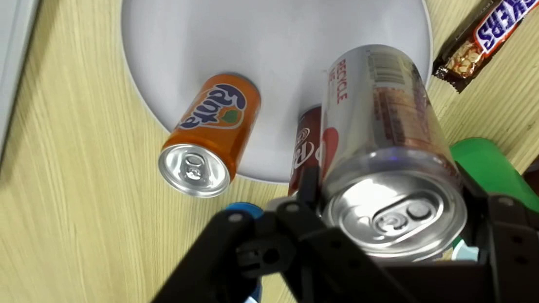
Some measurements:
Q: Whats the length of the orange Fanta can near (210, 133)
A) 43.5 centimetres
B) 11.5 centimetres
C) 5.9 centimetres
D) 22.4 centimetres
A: B
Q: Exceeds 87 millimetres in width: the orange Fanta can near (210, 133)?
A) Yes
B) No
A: B
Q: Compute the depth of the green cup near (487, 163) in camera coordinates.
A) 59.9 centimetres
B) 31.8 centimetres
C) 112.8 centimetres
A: B
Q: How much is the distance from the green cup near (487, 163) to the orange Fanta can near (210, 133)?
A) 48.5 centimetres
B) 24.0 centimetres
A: B
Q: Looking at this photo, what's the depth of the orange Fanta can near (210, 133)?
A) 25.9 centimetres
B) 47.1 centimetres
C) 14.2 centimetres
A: A
